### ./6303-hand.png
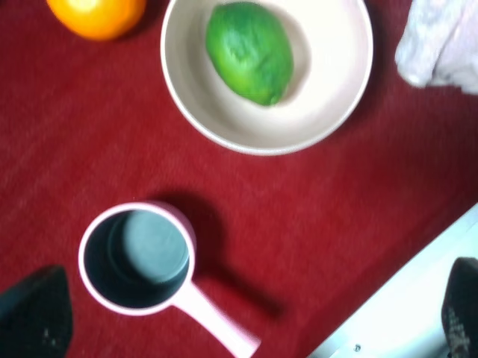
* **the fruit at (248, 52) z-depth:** 331 millimeters
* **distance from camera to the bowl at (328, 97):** 370 millimeters
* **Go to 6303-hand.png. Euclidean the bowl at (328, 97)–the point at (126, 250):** 217 millimeters
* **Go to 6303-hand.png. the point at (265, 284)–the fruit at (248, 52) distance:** 203 millimeters
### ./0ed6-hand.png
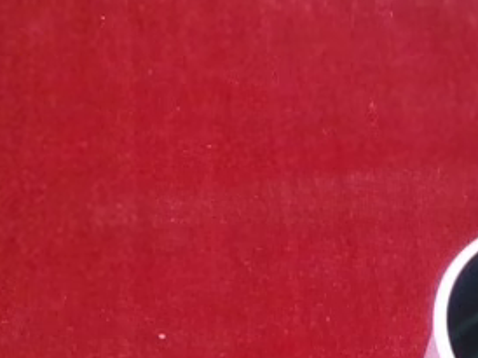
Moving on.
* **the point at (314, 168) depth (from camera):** 452 millimeters
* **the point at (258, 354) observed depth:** 400 millimeters
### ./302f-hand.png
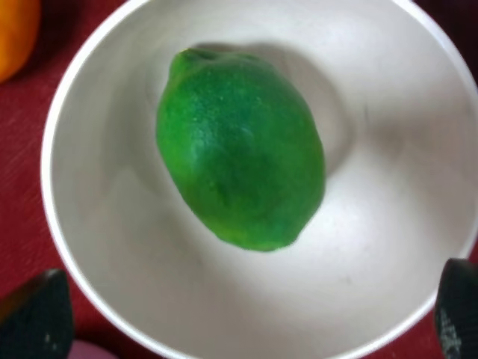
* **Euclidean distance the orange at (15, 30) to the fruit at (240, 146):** 99 millimeters
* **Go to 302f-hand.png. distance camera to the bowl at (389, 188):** 212 millimeters
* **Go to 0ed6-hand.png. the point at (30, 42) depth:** 490 millimeters
